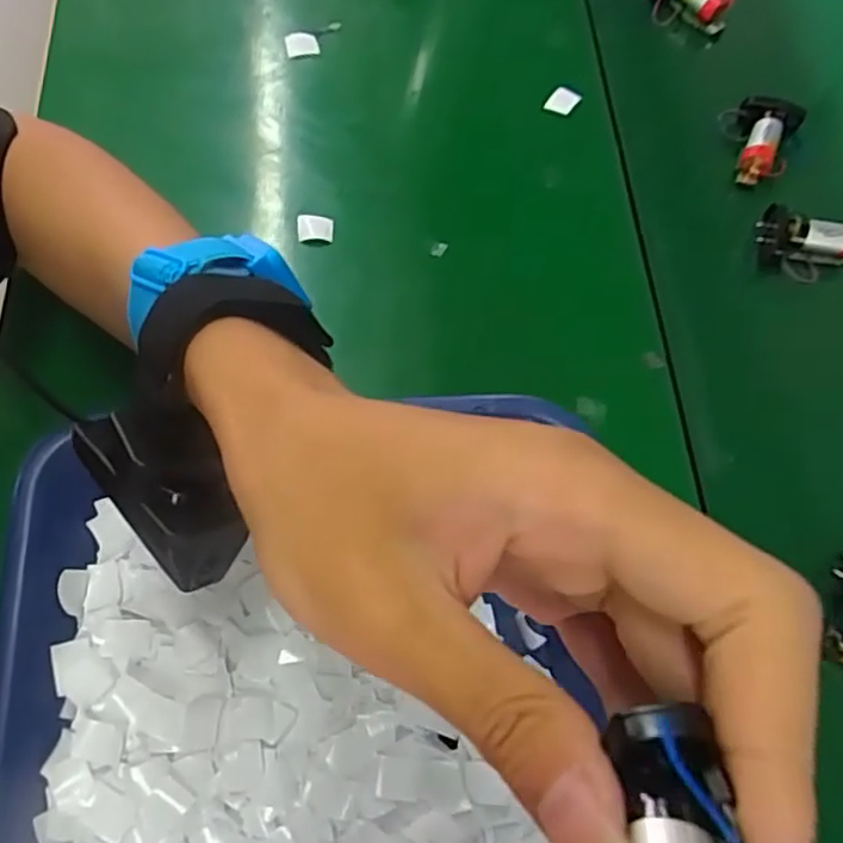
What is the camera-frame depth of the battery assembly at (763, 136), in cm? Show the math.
Opposite edges: (754, 95), (754, 186)
True size parallel to the image plane ≈ 5.1 cm
Size in the image = 186 - 95 = 91 px
Focal length ≈ 740 px
Depth = focal length × true size / size in the image = 740 × 5.1 / 91 = 41.5 cm
